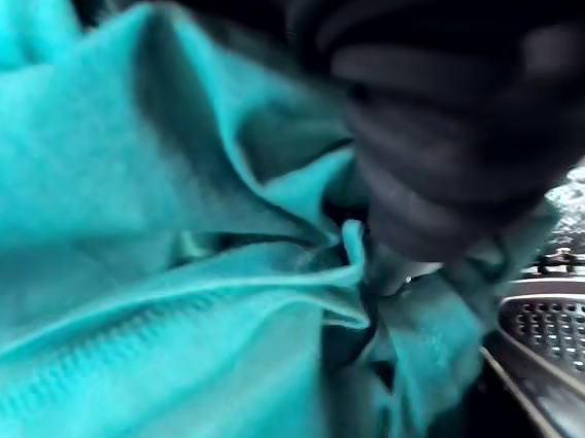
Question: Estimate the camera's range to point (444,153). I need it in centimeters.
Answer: 6.3 cm

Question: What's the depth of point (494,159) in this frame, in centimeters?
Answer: 6.1 cm

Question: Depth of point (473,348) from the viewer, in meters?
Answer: 0.082 m

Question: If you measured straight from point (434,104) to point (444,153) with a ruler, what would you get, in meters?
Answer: 0.010 m

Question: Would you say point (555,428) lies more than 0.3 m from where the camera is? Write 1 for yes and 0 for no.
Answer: 0

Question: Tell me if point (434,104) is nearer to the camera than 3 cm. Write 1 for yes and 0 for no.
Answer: 0

